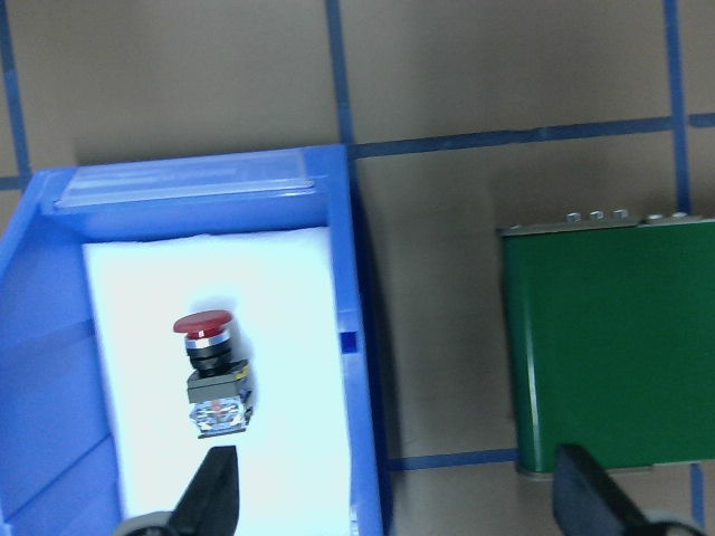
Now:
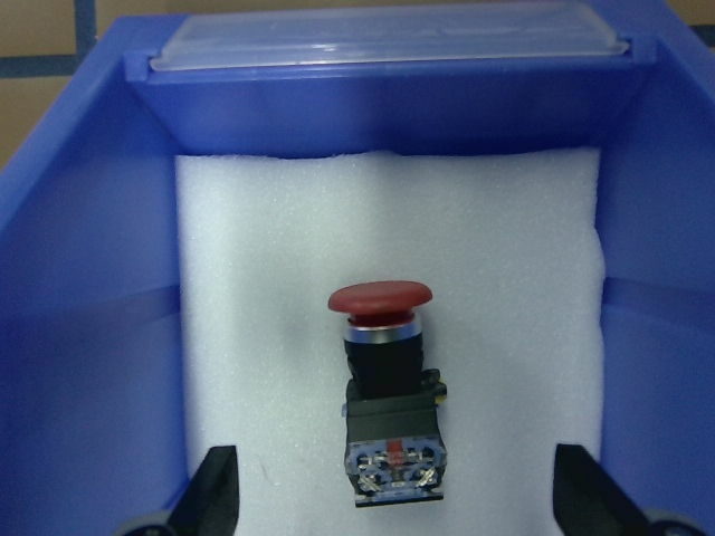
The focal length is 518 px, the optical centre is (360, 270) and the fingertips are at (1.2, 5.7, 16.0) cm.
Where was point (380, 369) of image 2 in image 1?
[206, 361]
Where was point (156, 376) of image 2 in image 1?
[82, 372]
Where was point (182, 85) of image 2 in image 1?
[75, 214]
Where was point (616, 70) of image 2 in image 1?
[308, 194]
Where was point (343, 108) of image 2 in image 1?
[174, 217]
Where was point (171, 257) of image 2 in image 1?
[85, 303]
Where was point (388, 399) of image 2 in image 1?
[210, 378]
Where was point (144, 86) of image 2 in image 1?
[53, 216]
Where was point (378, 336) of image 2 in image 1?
[201, 344]
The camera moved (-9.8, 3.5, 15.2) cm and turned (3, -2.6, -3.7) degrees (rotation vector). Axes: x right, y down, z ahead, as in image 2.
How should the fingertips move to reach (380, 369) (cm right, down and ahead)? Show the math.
Same point in image 1: (206, 361)
Lens distortion: small
Corrected for the turn = (206, 361) rotated by (-3, 2.6, 3.7) degrees = (223, 378)
Parallax in x = 223 - 380 = -157 px
Pixels from centre = 223 - 360 = -137 px
Depth = (focal length · move right - pixels from centre · move ahead) / parallax = (518 · (-9.8) - (-137) · 15.2) / (-157) = (-5076.4 - (-2082.4)) / (-157) = -2994 / (-157) = 19.1 cm
Right of the camera = (x - centre x) · depth / focal length = (380 - 360) · 19.1 / 518 = 0.7 cm
Down from the camera = (y - centre y) · depth / focal length = (369 - 270) · 19.1 / 518 = 3.7 cm
From the fingertips = (right, down, depth) - fingertips = (0.7, 3.7, 19.1) - (1.2, 5.7, 16.0) = (-0.5, -2.0, 3.1) cm
Between the fingers? no
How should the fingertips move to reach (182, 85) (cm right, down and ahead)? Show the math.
Same point in image 1: (75, 214)
Lens distortion: small
Corrected for the turn = (75, 214) rotated by (-3, 2.6, 3.7) degrees = (109, 225)
Parallax in y = 225 - 85 = 140 px
Pixels from centre = 225 - 270 = -45 px
Depth = (focal length · move down - pixels from centre · move ahead) / parallax = (518 · 3.5 - (-45) · 15.2) / 140 = (1813 - (-684)) / 140 = 2497 / 140 = 17.8 cm
Right of the camera = (x - centre x) · depth / focal length = (182 - 360) · 17.8 / 518 = -6.1 cm
Down from the camera = (y - centre y) · depth / focal length = (85 - 270) · 17.8 / 518 = -6.4 cm
From the fingertips = (right, down, depth) - fingertips = (-6.1, -6.4, 17.8) - (1.2, 5.7, 16.0) = (-7.3, -12.1, 1.8) cm
Between the fingers? no
